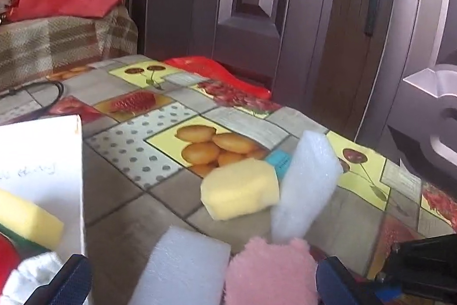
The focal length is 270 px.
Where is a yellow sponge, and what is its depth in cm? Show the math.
Location: (240, 187)
Opposite edges: (201, 201), (277, 177)
Size in pixels = √((277 - 201)² + (201 - 177)²) = 80 px
Actual size ≈ 6.3 cm
Depth = focal length · actual size / size in pixels = 270 · 6.3 / 80 = 21.3 cm
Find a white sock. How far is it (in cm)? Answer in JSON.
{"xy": [25, 280], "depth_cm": 11.6}
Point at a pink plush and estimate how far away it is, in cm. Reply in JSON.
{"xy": [271, 288], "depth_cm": 14.4}
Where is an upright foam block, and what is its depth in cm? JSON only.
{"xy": [303, 187], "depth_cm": 17.5}
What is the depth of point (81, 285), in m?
0.094
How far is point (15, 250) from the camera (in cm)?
13.7
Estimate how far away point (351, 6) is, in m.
0.347
